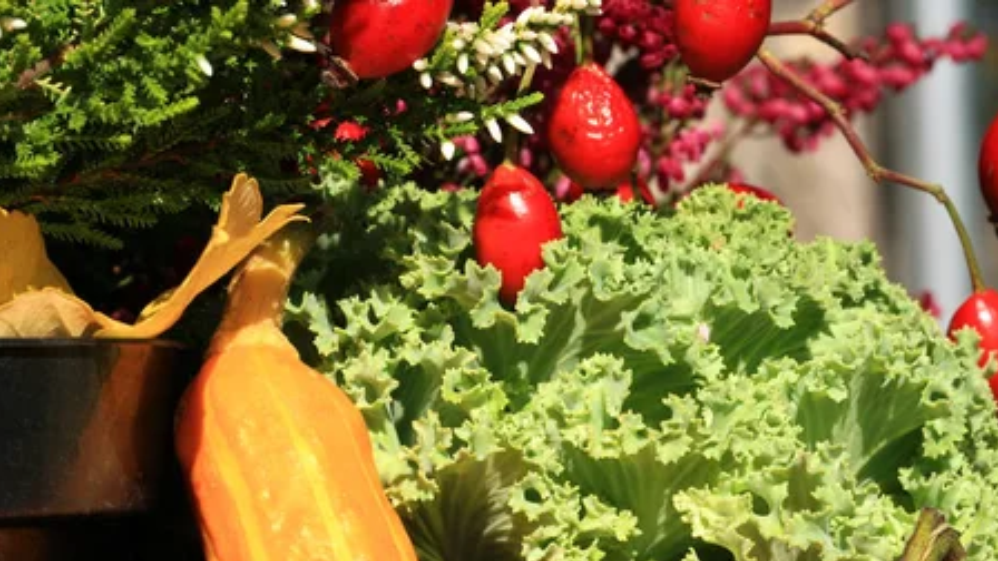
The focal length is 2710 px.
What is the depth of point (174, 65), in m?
0.409
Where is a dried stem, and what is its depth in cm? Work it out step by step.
Pixel: (874, 163)
Endpoints: (760, 50), (983, 279)
Apparent size = sqrt((983 - 760)^2 + (279 - 50)^2) = 320 px
True size: about 6.2 cm
Distance = focal length * true size / apparent size = 2710 * 6.2 / 320 = 52.5 cm
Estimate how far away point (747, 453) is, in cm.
45.2
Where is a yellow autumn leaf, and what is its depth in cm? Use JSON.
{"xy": [36, 286], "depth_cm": 42.8}
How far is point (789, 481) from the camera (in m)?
0.455
